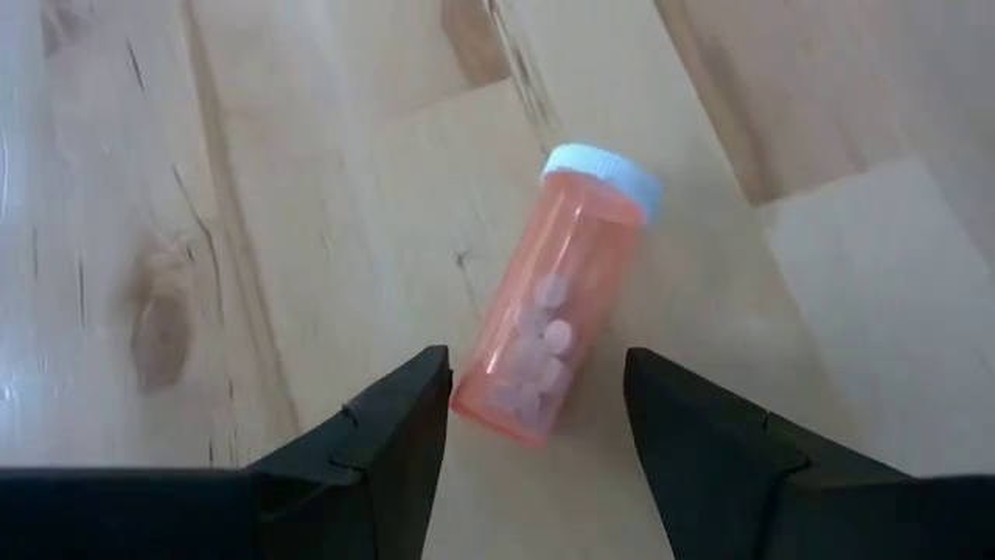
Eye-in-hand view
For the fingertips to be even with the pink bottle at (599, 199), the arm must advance 19 millimetres.
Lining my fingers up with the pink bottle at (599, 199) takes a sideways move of 12 millimetres right.
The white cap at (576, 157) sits 47 millimetres from the gripper's fingertips.
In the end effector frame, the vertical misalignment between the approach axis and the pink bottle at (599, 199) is 34 millimetres up.
